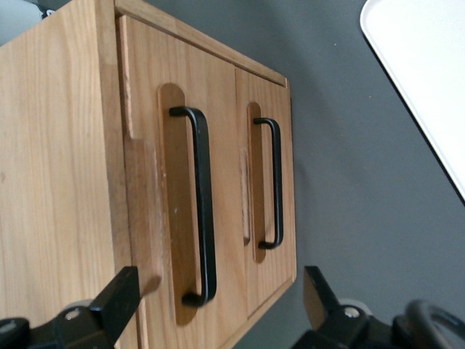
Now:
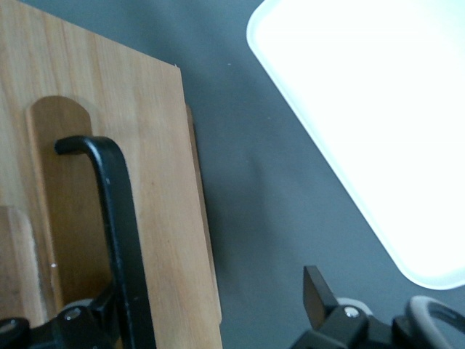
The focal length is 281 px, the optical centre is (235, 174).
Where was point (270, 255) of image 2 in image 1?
[354, 222]
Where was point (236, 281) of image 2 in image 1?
[316, 243]
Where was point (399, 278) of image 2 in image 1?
out of view
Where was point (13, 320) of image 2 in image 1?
on the gripper
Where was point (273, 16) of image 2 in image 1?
[389, 0]
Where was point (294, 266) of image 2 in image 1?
[377, 233]
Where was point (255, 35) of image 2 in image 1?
[367, 18]
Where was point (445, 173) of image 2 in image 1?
out of view
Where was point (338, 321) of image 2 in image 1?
on the gripper
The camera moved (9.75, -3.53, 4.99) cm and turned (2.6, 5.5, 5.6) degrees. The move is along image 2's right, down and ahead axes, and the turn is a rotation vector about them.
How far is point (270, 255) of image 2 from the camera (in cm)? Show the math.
In image 1: (354, 222)
Lens distortion: small
Without the rotation = (354, 222) rotated by (-2.6, -5.5, -5.6) degrees = (329, 223)
Shift in x = 329 - 270 = 59 px
Pixels from centre = 329 - 235 = 94 px
Depth = (focal length * move right - pixels from centre * move ahead) / shift = (281 * 9.75 - 94 * 4.99) / 59 = (2739.75 - 469.06) / 59 = 2270.69 / 59 = 38.5 cm
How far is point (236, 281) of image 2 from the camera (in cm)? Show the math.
In image 1: (316, 243)
Lens distortion: small
Without the rotation = (316, 243) rotated by (-2.6, -5.5, -5.6) degrees = (295, 248)
Shift in x = 295 - 236 = 59 px
Pixels from centre = 295 - 235 = 60 px
Depth = (focal length * move right - pixels from centre * move ahead) / shift = (281 * 9.75 - 60 * 4.99) / 59 = (2739.75 - 299.4) / 59 = 2440.35 / 59 = 41.4 cm
